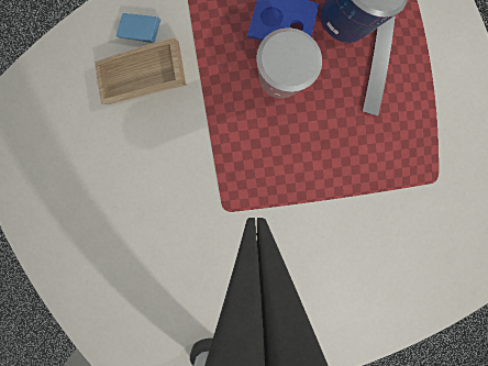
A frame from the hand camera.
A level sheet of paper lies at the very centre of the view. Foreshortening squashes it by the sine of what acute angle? 75°
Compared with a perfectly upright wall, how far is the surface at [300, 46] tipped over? 90°
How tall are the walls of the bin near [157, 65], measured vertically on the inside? 16 mm
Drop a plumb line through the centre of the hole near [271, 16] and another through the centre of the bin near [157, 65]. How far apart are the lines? 183 mm
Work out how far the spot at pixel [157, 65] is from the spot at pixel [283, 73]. 201 mm
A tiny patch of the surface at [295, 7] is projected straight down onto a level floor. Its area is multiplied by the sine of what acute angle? 90°
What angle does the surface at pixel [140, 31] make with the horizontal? 0°
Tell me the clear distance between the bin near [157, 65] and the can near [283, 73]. 93 mm
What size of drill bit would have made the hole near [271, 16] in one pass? 27 mm
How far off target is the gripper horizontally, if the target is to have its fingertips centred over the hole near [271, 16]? 161 mm
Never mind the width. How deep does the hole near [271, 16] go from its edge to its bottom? 7 mm
